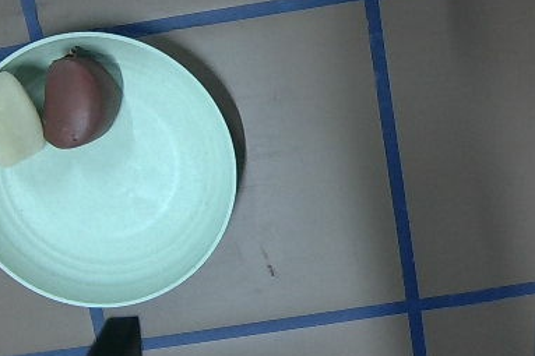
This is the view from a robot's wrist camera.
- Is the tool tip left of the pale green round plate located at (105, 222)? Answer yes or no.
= no
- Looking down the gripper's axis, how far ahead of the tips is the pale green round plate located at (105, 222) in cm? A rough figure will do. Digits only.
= 32
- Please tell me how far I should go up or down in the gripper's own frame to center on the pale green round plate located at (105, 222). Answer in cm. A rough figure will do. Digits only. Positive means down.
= 7
